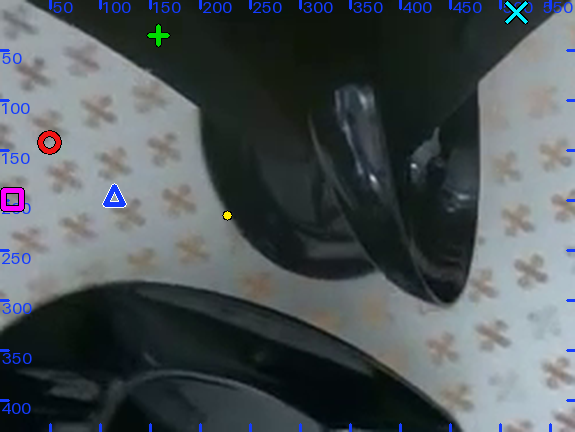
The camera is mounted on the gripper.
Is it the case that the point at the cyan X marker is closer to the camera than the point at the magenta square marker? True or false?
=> True
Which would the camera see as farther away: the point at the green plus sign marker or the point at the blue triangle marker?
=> The farther one is the point at the blue triangle marker.
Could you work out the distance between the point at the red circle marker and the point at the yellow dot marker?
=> It comes to 4.0 cm.
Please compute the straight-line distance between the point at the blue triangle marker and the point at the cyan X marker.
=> Just about 11.7 cm.
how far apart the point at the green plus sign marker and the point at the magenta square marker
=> Straight line: 10.7 cm.
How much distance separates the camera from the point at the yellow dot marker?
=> Depth: 16.0 cm.
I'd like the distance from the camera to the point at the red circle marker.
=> 16.6 cm.
